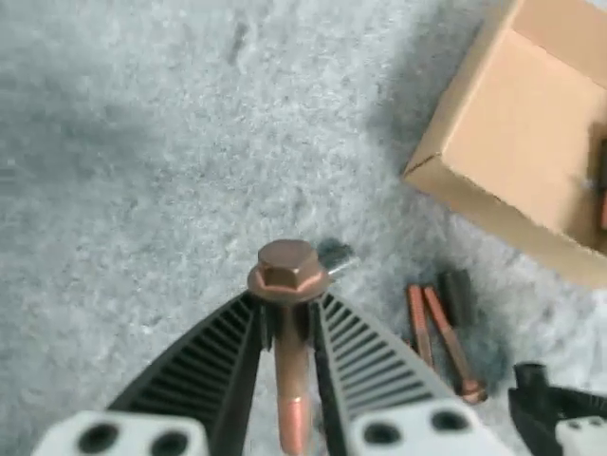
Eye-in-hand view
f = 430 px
depth at point (563, 43):
28.9cm
lens-to-point (519, 144) distance:
28.3cm
distance point (324, 120) to point (267, 140):
3.8cm
d(point (100, 401), point (377, 423)):
20.5cm
closest to lens, point (100, 401) or point (324, 120):
point (100, 401)
point (528, 103) z-depth:
28.8cm
